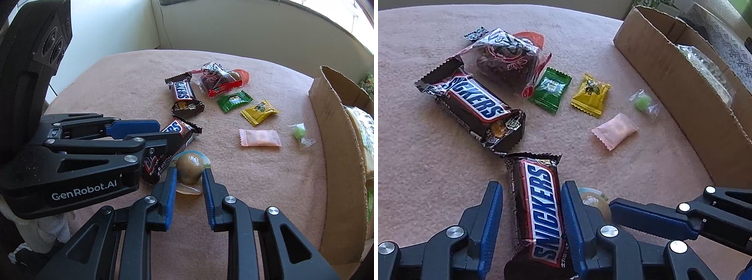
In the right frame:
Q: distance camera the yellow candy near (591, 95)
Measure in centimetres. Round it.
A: 19 cm
